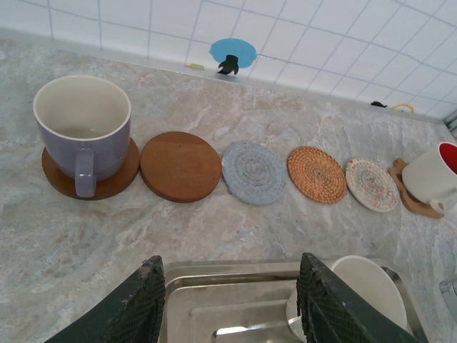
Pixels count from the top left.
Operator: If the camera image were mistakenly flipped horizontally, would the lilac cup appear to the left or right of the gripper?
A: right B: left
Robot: A
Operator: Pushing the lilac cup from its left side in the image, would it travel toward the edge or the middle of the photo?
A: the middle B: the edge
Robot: A
